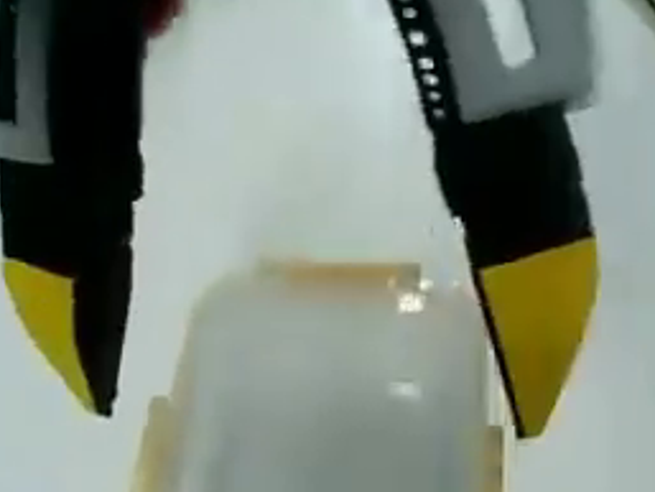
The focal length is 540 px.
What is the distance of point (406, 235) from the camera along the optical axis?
0.30 m

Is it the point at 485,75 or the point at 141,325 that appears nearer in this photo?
the point at 485,75

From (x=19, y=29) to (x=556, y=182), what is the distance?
0.323ft

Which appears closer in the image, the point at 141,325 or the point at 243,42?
the point at 141,325

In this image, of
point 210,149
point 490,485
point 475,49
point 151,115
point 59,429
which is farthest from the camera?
point 151,115

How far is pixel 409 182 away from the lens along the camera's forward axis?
0.33m

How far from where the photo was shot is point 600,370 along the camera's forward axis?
23.6cm

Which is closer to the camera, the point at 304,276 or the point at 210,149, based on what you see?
the point at 304,276

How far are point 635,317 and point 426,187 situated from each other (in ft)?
0.47

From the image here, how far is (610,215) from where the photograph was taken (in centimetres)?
29.6

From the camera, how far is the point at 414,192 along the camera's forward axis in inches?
12.67

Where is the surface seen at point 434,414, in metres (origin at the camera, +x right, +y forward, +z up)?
(0.049, 0.234, -0.076)

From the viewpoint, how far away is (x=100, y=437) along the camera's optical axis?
9.58 inches

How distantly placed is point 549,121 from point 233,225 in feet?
0.85

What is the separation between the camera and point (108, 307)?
112 millimetres

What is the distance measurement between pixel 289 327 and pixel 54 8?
0.692ft

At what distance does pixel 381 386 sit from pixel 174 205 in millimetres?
180

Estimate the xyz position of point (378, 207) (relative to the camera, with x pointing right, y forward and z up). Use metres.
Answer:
(0.030, 0.317, 0.023)

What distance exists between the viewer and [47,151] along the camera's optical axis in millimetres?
93

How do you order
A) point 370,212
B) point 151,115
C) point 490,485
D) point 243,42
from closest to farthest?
point 490,485
point 370,212
point 151,115
point 243,42

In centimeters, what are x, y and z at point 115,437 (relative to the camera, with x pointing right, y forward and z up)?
(-10.6, 24.2, -9.3)

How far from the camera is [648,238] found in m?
0.28

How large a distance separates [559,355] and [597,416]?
0.16 m
